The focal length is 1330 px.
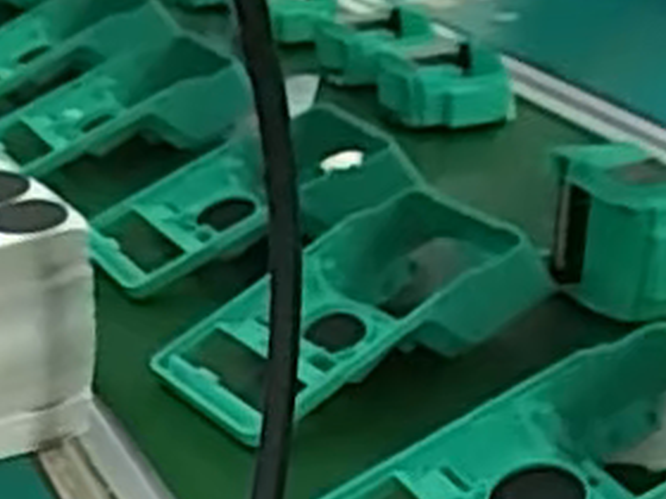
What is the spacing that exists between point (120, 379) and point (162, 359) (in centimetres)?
3.4

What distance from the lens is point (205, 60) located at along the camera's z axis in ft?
2.93

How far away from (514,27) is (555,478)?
0.64m

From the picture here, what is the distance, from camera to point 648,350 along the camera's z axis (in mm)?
568

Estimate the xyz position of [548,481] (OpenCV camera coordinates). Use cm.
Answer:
(8.2, 9.0, 53.2)

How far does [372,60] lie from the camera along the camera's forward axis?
3.190 feet

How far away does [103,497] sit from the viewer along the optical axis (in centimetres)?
53.2

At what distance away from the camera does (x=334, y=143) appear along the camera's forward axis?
80.1cm

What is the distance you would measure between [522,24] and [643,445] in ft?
1.93

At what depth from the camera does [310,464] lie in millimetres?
569

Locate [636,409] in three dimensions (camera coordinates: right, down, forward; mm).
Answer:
(125, 68, 585)

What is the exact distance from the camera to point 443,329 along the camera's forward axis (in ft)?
2.08

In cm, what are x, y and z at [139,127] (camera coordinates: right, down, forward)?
(-12.5, -7.9, 86.5)

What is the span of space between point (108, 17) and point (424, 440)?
0.55 metres

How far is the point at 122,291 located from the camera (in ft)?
2.29

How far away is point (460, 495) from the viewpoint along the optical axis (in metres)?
0.52
